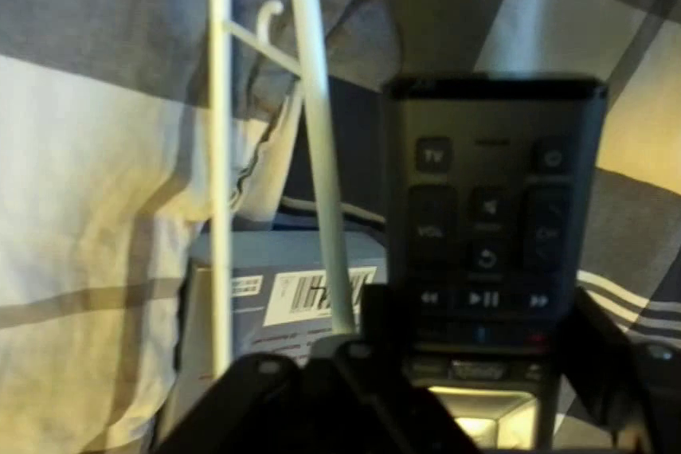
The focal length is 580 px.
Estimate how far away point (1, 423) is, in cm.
19.1
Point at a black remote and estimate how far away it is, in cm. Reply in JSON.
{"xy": [490, 137], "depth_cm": 12.6}
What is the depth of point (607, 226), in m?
0.31
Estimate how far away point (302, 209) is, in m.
0.29
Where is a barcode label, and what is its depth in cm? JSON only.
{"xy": [299, 296], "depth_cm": 27.6}
